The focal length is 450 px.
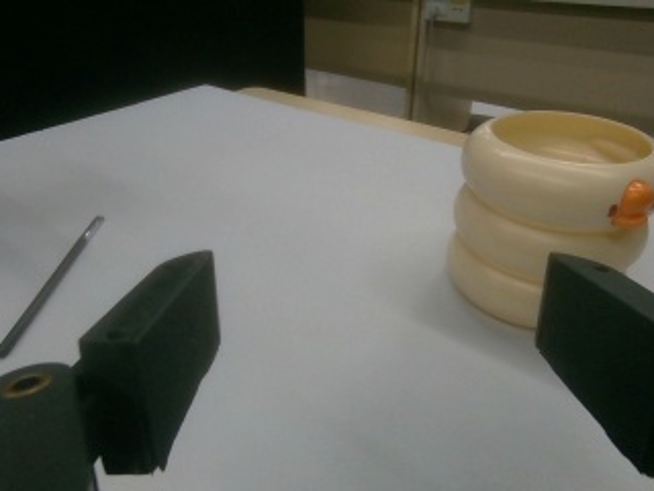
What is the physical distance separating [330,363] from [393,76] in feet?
4.476

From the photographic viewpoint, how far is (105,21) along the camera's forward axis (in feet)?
2.392

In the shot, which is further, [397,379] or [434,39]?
[434,39]

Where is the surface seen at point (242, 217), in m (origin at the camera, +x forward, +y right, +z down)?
(0.364, -0.069, -0.023)

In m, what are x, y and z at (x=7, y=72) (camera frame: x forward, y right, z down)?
(0.646, -0.461, -0.250)

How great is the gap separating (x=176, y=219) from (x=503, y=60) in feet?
3.757

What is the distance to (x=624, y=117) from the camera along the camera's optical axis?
117.6 centimetres

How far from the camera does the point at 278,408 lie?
219 mm

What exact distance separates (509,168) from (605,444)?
13.3cm

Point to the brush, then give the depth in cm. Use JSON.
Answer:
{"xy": [48, 287], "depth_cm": 29.3}

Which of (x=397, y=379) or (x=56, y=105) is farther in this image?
(x=56, y=105)

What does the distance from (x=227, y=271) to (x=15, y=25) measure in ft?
1.964

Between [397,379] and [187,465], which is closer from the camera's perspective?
[187,465]

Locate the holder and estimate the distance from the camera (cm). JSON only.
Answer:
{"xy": [561, 215], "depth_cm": 20.7}

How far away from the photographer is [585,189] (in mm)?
198

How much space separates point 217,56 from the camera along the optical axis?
0.923 metres

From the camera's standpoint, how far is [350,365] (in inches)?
9.37

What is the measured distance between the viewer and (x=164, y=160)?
1.504 ft

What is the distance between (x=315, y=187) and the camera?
0.405m
